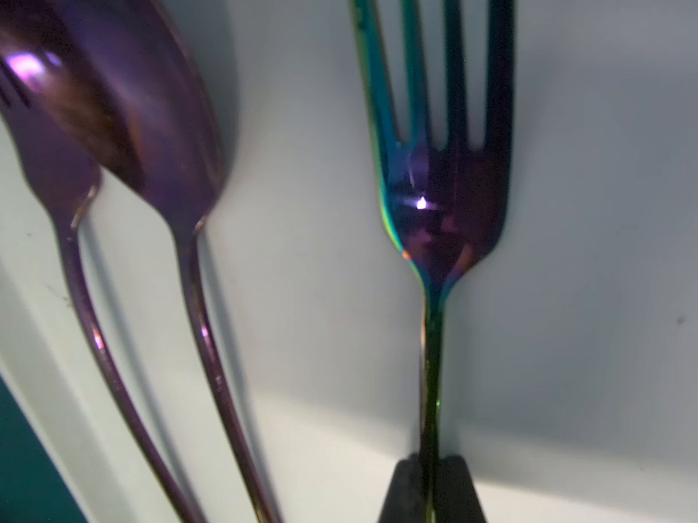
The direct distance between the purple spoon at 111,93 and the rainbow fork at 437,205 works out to 5.9 cm.
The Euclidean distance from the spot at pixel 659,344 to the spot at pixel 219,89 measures 9.3 cm.
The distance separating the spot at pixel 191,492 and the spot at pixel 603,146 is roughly 15.9 cm.
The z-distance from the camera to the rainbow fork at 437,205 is 6.6 cm.
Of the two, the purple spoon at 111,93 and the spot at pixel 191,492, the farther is the spot at pixel 191,492.
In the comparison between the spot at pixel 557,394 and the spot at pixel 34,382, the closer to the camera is the spot at pixel 557,394.
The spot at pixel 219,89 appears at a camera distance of 7.8 cm.
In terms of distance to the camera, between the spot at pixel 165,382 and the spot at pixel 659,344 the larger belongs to the spot at pixel 165,382.
